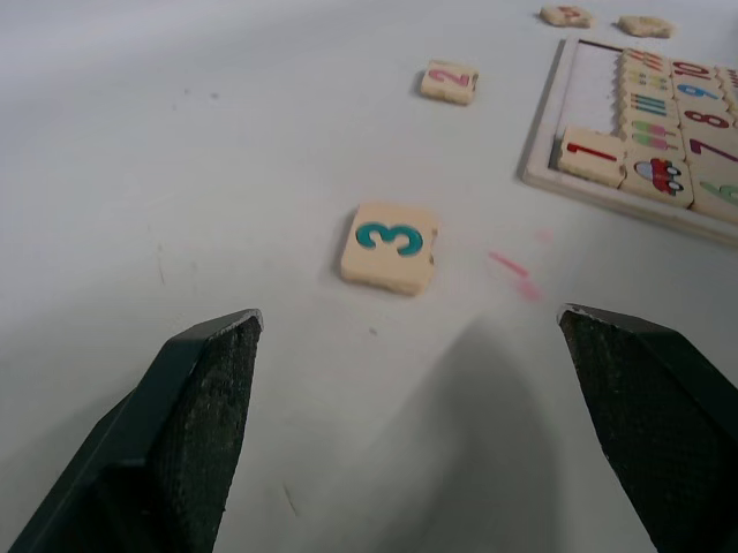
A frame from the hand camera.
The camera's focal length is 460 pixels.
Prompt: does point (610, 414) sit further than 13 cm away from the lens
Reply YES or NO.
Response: NO

